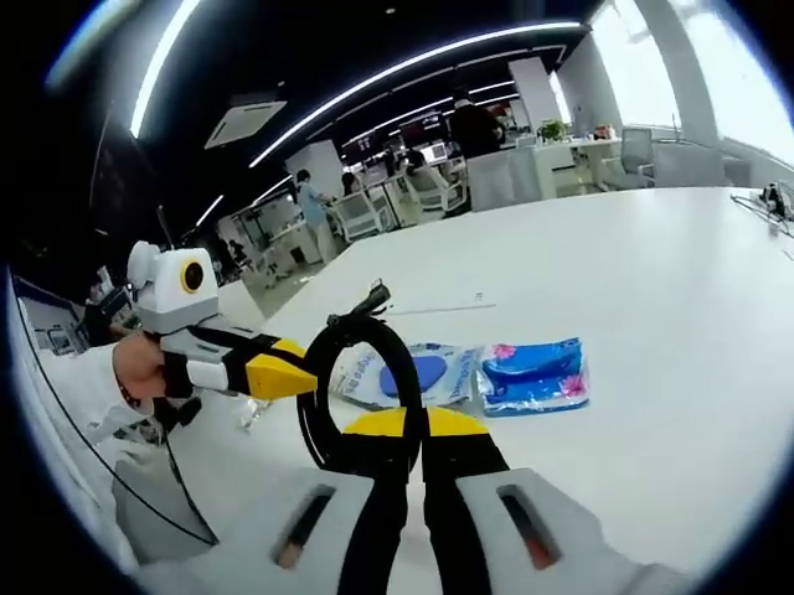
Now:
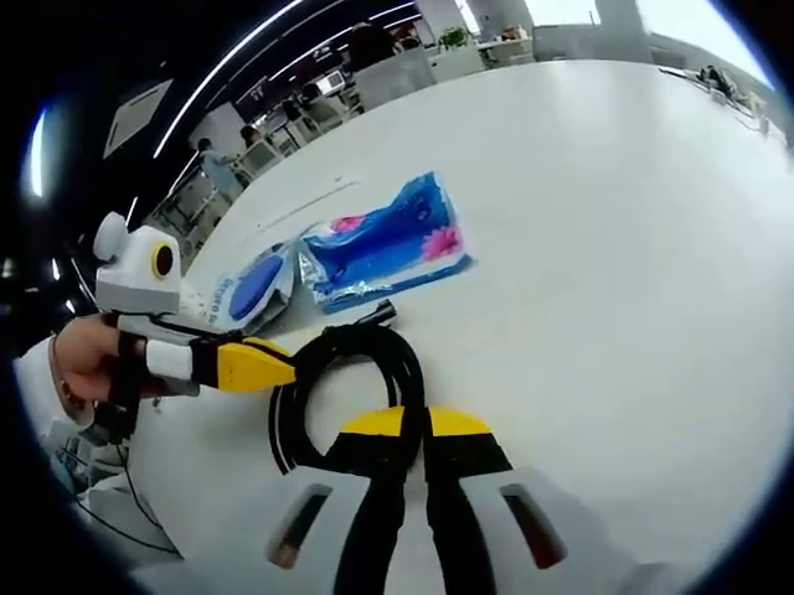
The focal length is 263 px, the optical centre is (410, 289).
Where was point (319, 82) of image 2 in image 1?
[424, 150]
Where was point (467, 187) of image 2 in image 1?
[587, 345]
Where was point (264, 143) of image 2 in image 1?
[363, 195]
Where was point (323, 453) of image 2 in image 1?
hidden
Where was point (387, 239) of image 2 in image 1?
[540, 376]
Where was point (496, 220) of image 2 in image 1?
[604, 376]
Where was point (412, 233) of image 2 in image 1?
[554, 374]
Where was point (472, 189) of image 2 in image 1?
[590, 347]
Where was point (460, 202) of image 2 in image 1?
[583, 357]
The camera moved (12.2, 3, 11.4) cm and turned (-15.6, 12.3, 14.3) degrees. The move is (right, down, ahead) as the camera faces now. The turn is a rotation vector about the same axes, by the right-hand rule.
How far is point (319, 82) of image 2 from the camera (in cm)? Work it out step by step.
Same point in image 1: (424, 150)
Lens distortion: too large to triangulate
Depth by eye ≈ 229.7 cm
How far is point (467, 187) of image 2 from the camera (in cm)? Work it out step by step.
Same point in image 1: (587, 345)
Lens distortion: too large to triangulate
Depth by eye ≈ 22.6 cm
